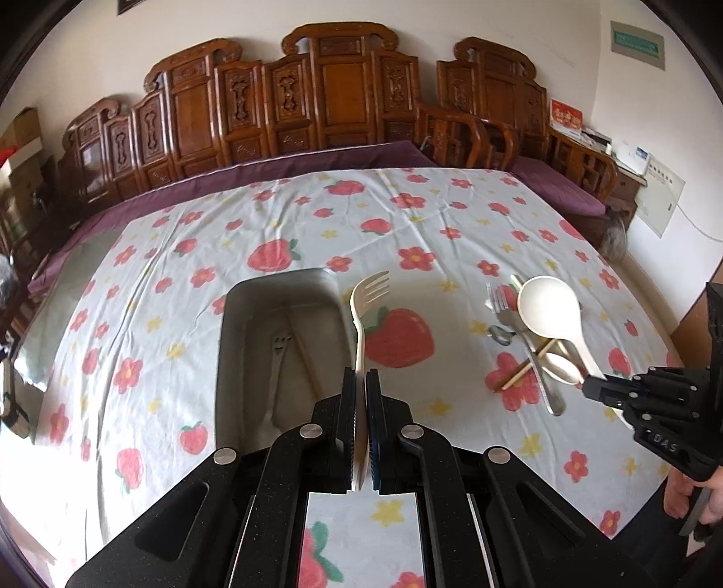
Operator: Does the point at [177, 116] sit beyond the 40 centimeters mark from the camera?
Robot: yep
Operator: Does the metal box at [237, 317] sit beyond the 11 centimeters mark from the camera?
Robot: yep
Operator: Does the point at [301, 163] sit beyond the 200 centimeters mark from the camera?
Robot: nope
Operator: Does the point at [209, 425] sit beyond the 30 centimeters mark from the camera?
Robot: nope
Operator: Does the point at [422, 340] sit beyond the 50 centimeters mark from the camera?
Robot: nope
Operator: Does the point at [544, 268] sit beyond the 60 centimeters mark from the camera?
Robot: nope
